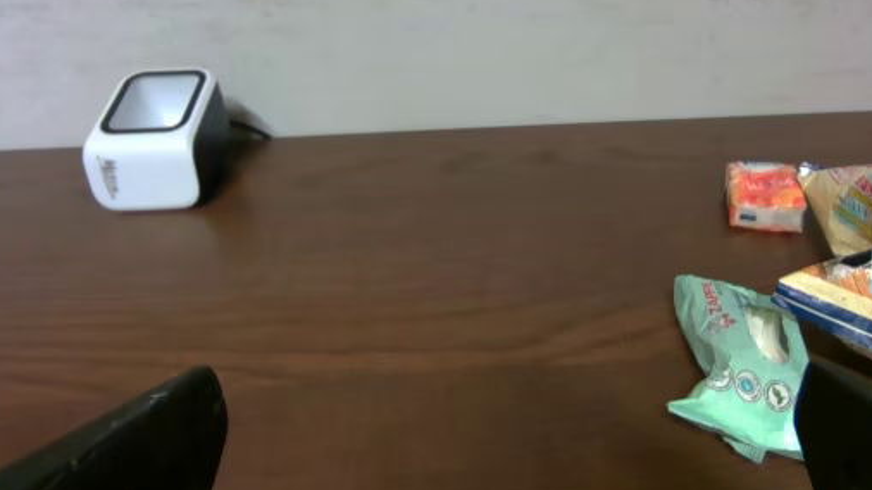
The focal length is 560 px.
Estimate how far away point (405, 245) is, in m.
0.425
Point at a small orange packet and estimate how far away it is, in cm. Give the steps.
Location: (764, 195)
Edge pixels: (728, 196), (803, 196)
Span in the image = 803 - 728 = 75 px
True span: about 5.5 cm
Depth = focal length * true span / span in the image = 560 * 5.5 / 75 = 41.1 cm
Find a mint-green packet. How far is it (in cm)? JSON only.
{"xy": [745, 363], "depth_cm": 27.1}
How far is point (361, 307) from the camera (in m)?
0.366
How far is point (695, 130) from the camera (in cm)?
60.8
